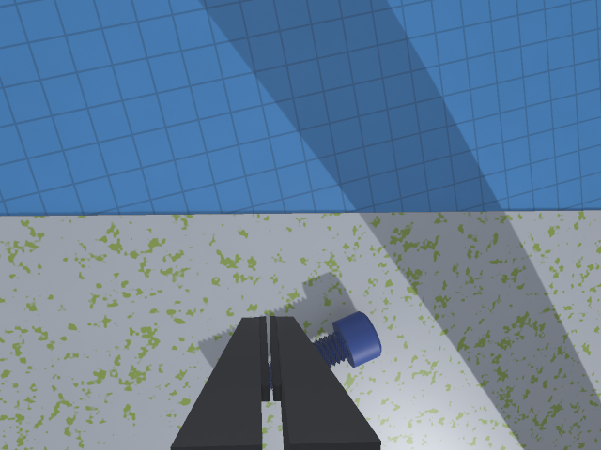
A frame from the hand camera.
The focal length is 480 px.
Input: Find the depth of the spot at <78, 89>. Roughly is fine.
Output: Around 0.20 m
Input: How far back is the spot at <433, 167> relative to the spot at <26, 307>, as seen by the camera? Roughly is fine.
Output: Around 0.04 m
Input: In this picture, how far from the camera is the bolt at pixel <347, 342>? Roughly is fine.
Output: Around 0.24 m
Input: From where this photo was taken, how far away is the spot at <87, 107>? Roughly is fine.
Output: Around 0.21 m
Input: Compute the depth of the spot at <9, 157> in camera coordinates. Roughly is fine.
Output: Around 0.20 m
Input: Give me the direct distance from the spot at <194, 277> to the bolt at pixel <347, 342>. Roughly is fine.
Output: Around 0.08 m
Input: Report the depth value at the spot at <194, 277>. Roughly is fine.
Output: Around 0.23 m
